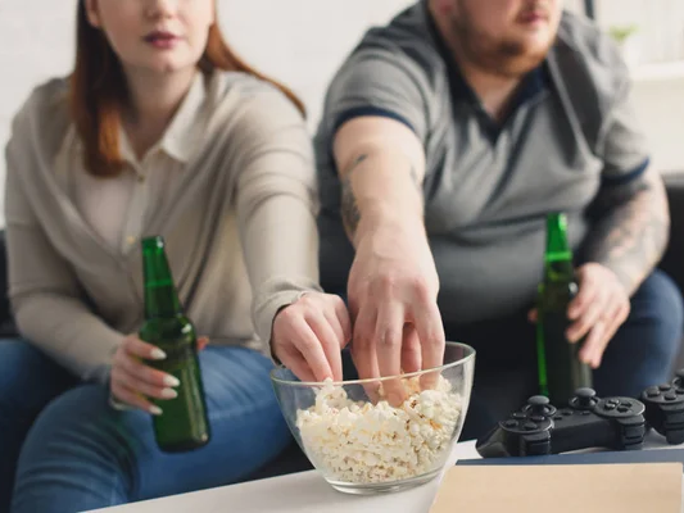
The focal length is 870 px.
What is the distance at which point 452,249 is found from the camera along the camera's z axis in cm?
134

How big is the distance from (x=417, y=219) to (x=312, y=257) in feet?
0.58

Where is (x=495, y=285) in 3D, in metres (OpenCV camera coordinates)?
(0.24, 0.04, 1.35)

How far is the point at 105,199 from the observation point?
1.31 meters

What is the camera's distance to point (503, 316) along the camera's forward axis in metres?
1.36

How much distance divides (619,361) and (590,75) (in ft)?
1.48

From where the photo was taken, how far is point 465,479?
0.63 m

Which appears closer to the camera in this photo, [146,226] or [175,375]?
[175,375]

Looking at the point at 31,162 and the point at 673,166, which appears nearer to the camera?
the point at 31,162

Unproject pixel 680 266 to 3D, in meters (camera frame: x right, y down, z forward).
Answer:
(0.60, 0.02, 1.54)

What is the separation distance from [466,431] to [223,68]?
75cm

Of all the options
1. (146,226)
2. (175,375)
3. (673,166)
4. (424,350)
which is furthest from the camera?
(673,166)

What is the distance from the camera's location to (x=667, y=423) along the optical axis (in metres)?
0.72

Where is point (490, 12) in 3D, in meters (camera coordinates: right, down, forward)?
(0.22, -0.37, 1.31)

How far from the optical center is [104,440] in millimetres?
1000

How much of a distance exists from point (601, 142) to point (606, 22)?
5.57ft

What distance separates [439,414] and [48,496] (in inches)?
19.6

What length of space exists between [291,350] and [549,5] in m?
0.80

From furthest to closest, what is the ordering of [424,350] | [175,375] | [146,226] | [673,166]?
[673,166] → [146,226] → [175,375] → [424,350]

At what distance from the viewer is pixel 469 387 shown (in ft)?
2.33

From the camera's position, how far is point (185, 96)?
1331 mm

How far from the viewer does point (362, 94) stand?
47.7 inches

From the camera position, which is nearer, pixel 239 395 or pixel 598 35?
pixel 239 395
